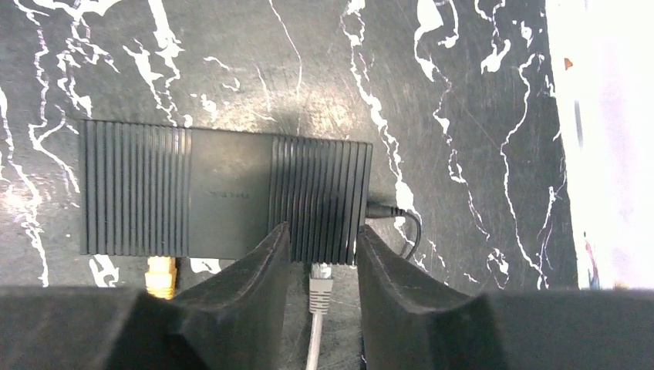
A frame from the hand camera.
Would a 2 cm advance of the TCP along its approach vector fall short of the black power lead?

Yes

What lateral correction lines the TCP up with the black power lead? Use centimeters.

3.9 right

